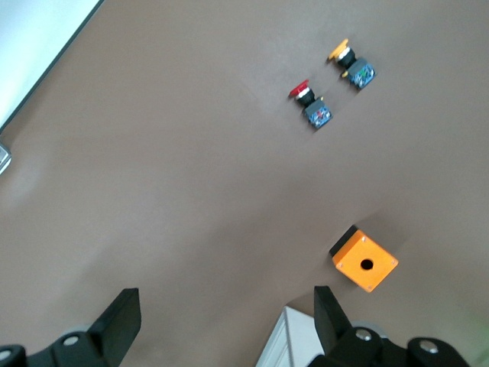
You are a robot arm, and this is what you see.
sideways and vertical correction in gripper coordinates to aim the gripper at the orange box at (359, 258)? Shift 0.204 meters right and 0.101 meters down.
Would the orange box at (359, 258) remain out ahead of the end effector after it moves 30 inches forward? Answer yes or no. no
